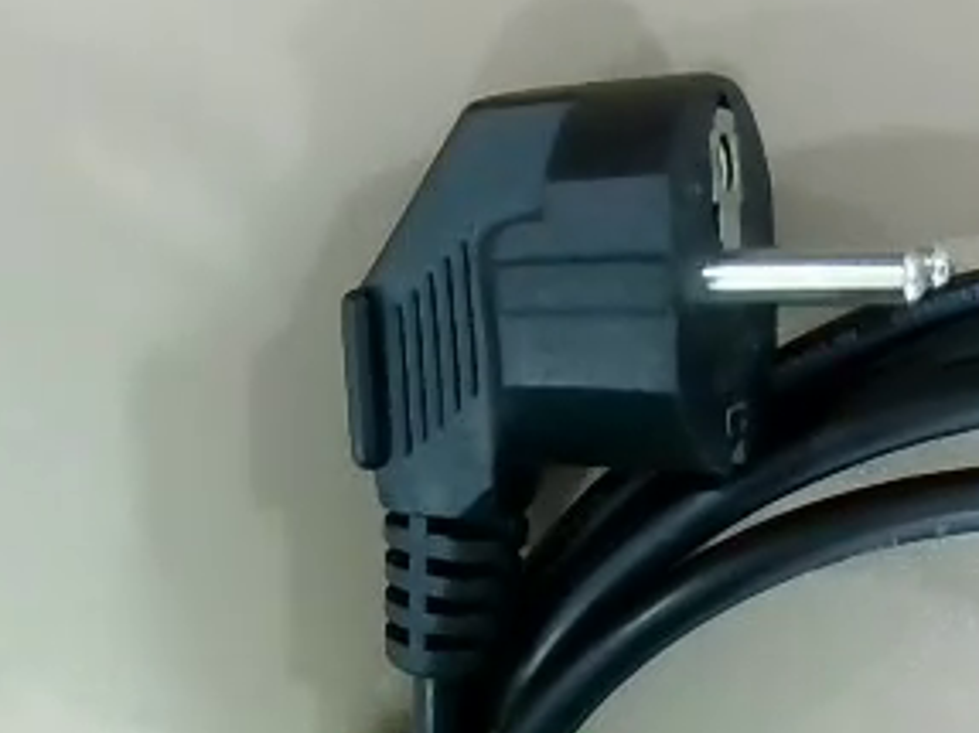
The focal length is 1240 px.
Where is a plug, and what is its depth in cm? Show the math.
Location: (564, 305)
Edges: (420, 188), (675, 467)
Size in the image = √((675 - 420)² + (467 - 188)²) = 378 px
Physical size ≈ 3.6 cm
Depth = focal length × physical size / size in the image = 1240 × 3.6 / 378 = 11.8 cm
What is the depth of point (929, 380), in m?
0.121
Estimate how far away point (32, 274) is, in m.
0.135
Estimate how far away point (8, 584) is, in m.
0.150
